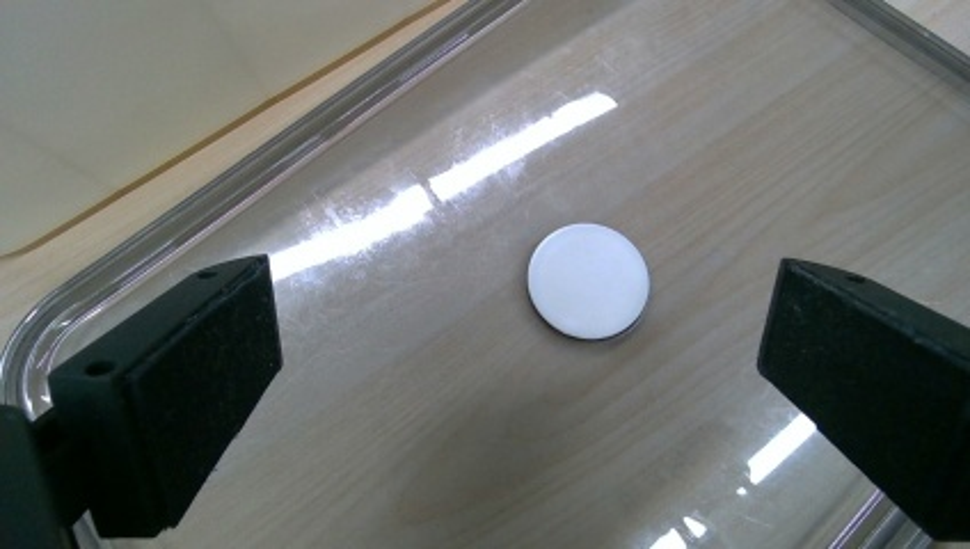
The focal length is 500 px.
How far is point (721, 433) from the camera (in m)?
0.138
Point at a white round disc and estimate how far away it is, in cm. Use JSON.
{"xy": [589, 282], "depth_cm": 14.6}
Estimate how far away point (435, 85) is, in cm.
17.5
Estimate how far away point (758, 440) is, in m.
0.137
